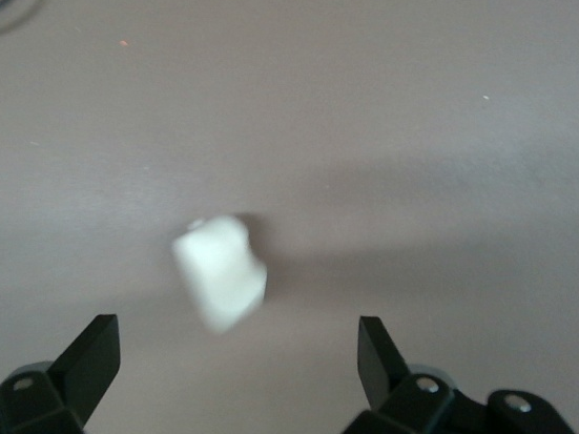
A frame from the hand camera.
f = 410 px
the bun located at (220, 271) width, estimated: 0.057 m
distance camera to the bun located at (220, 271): 0.306 m
